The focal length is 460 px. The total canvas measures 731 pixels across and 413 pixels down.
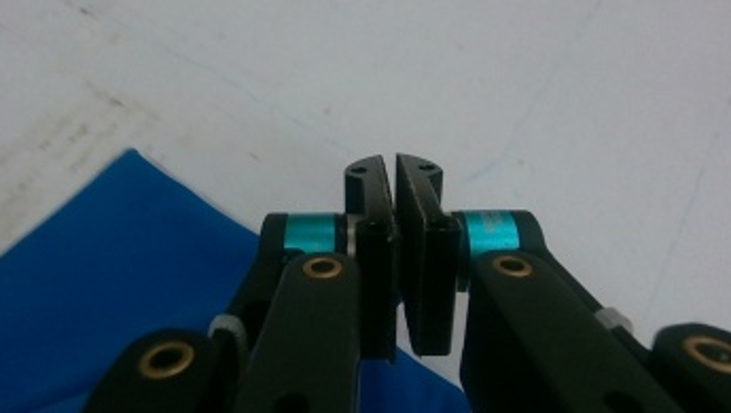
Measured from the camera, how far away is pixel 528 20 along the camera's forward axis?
236 millimetres

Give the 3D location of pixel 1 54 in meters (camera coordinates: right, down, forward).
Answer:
(-0.189, -0.079, 0.227)

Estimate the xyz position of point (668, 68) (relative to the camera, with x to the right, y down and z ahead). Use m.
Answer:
(0.141, -0.064, 0.220)

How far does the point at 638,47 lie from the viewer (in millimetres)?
226

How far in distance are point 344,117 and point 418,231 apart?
0.125 meters

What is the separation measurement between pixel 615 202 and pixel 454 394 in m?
0.100

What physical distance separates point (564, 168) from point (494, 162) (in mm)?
28

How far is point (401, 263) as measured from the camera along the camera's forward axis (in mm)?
104

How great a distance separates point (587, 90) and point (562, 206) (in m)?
0.065

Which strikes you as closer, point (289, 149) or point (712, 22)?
point (289, 149)

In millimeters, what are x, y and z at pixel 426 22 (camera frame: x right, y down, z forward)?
(31, -94, 235)

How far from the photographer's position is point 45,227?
17.7 cm

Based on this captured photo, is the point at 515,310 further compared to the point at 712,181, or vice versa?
the point at 712,181

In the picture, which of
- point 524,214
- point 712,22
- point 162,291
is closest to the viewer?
point 524,214

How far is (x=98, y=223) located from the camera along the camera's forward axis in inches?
6.90

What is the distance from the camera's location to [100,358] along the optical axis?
0.153 metres

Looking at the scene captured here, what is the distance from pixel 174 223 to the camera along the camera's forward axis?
173 millimetres

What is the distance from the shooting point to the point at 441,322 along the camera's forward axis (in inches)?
3.69

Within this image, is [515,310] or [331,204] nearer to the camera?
[515,310]

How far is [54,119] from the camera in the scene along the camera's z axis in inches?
8.11

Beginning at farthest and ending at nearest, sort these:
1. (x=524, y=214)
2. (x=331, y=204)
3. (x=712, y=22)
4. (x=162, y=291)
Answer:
1. (x=712, y=22)
2. (x=331, y=204)
3. (x=162, y=291)
4. (x=524, y=214)

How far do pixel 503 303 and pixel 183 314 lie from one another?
12.7cm

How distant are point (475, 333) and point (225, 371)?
0.040 m
